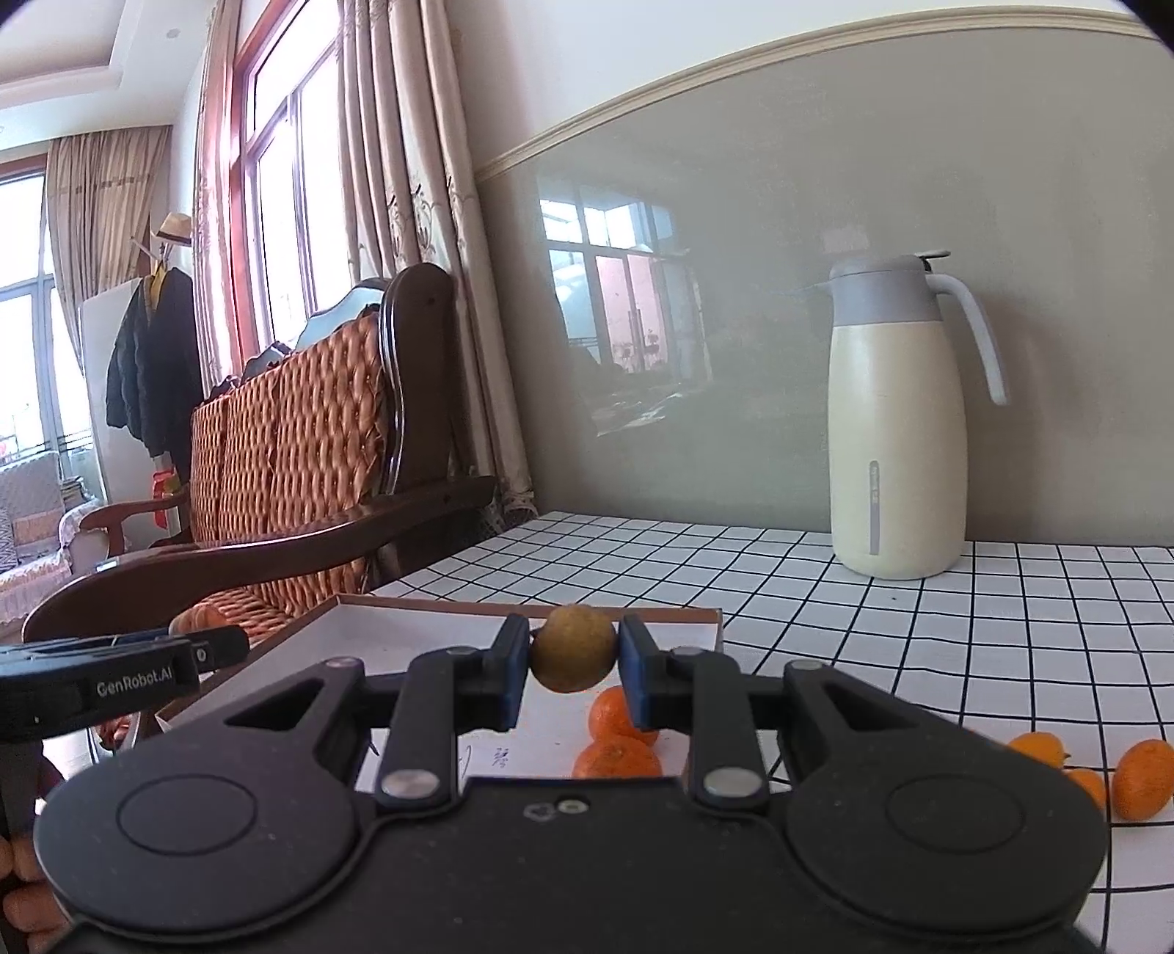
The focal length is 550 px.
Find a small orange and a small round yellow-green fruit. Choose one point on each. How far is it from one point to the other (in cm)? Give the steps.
Small orange: at (613, 756), depth ≈ 23.1 cm
Small round yellow-green fruit: at (572, 650), depth ≈ 12.2 cm
Offset in the image plane ≈ 8.4 cm
Depth offset = 23.1 − 12.2 = 10.9 cm
Total distance = √(offset in the image plane² + depth offset²) = √(8.4² + 10.9²) = 13.8 cm
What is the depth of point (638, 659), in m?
0.101
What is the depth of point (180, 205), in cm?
221.6
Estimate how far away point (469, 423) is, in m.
0.823
